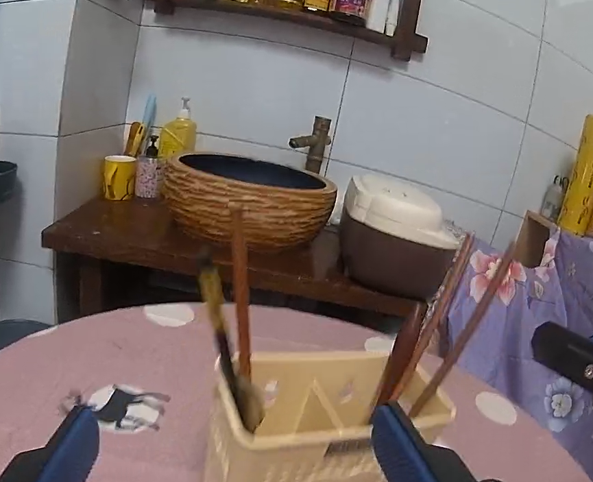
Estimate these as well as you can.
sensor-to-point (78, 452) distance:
7 centimeters.
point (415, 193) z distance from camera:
85 centimeters.
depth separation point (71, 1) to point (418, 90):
49 centimeters.
